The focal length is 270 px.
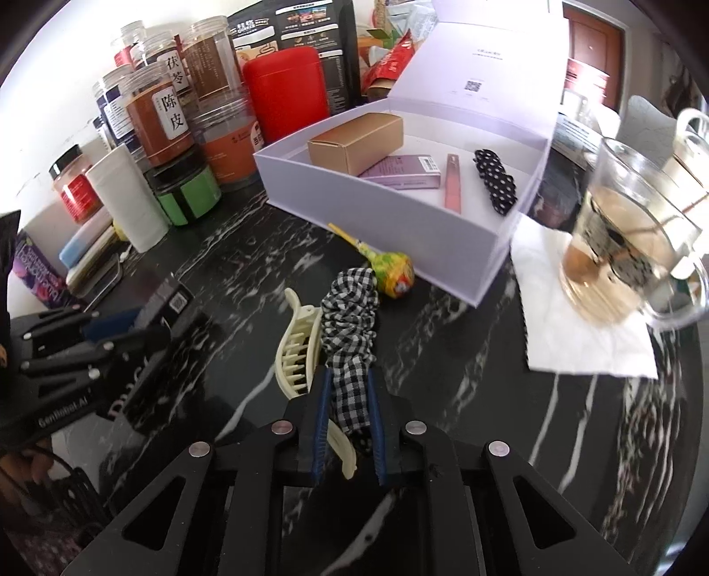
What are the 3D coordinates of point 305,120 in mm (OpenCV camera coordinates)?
(-54, -226, 283)

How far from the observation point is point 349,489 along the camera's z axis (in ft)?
0.359

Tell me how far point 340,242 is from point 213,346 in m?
0.122

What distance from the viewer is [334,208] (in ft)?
0.635

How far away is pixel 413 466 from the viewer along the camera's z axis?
67 mm

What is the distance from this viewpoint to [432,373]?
14.0cm

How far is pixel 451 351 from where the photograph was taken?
0.476ft

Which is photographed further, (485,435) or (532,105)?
(532,105)

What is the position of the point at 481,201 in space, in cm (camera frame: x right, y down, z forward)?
(12.1, -9.2, 21.6)

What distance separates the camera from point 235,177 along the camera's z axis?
0.931 feet

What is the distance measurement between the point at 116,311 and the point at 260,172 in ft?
0.682

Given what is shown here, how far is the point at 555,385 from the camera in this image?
4.70 inches

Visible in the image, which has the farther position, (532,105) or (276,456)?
(532,105)

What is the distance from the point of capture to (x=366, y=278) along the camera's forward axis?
0.149 metres

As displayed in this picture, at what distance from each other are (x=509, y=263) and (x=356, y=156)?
0.506 feet

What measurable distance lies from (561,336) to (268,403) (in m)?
0.183

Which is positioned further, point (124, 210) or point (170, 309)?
point (124, 210)
